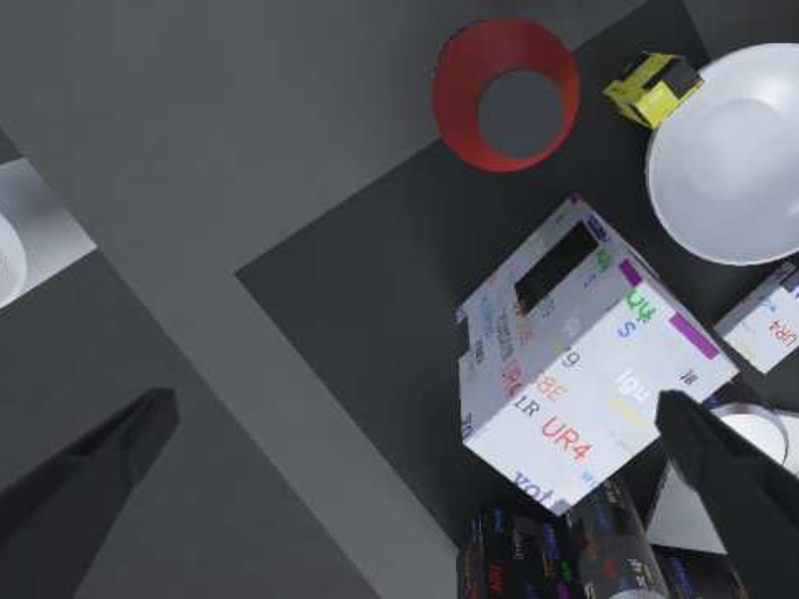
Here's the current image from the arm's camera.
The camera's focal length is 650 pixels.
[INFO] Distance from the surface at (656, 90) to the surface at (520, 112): 16cm
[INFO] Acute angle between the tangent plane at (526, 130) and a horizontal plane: 0 degrees
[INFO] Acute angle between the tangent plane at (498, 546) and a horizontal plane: 90 degrees
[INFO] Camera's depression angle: 67 degrees
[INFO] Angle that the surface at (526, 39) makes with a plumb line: 25 degrees
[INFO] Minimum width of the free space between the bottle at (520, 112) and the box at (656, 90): 4cm
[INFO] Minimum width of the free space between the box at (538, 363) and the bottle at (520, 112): 7cm
